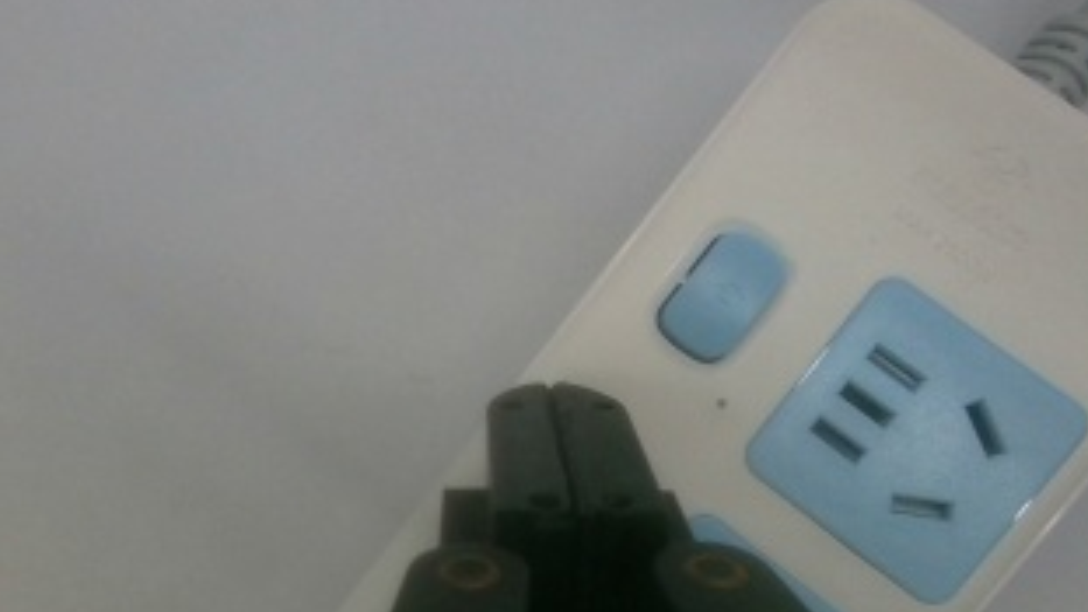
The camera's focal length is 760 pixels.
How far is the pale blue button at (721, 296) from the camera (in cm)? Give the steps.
Real size ≈ 1.9 cm
Opposite edges: (683, 348), (765, 239)
Apparent size = √((765 − 683)² + (348 − 239)²) = 136 px
Distance from the camera = focal length × real size ÷ apparent size = 760 × 1.9 ÷ 136 = 10.6 cm
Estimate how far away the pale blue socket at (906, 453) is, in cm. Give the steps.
Real size ≈ 3.5 cm
Opposite edges: (841, 538), (993, 341)
Apparent size = √((993 − 841)² + (538 − 341)²) = 249 px
Distance from the camera = focal length × real size ÷ apparent size = 760 × 3.5 ÷ 249 = 10.7 cm
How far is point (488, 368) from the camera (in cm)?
14.5
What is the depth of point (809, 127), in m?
0.110
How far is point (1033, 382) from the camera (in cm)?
10.4
